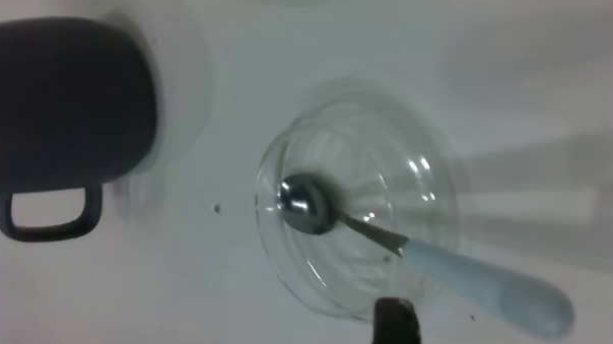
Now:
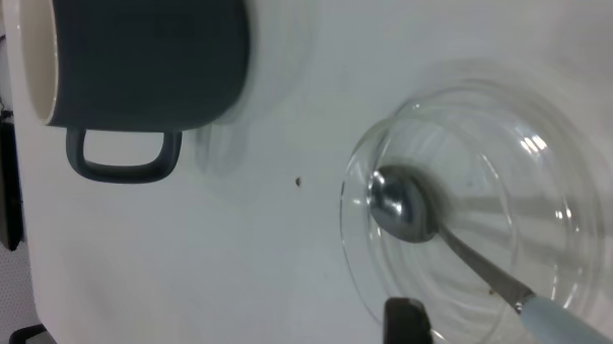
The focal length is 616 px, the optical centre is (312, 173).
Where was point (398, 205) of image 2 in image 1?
[303, 204]
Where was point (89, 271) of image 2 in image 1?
out of view
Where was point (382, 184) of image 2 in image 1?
[287, 190]
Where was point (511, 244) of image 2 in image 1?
[393, 215]
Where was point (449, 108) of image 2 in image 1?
[330, 119]
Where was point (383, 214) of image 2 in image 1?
[292, 214]
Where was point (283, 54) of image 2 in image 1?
[188, 100]
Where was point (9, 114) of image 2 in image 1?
out of view
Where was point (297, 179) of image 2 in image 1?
[215, 206]
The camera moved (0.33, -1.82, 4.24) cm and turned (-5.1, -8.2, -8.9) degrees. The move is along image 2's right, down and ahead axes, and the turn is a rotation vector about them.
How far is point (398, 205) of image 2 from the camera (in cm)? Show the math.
In image 1: (303, 204)
Lens distortion: small
Corrected for the turn = (303, 204) rotated by (5.1, 8.2, 8.9) degrees = (391, 154)
Shift in y = 154 - 205 = -51 px
Pixels from centre = 154 - 173 = -19 px
Depth = (focal length * move down - pixels from centre * move ahead) / shift = (616 * (-1.82) - (-19) * 4.24) / (-51) = (-1121.12 - (-80.56)) / (-51) = -1040.56 / (-51) = 20.4 cm
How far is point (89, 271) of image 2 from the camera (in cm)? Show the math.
In image 1: out of view, so can't triangulate
Estimated depth ≈ 58.9 cm
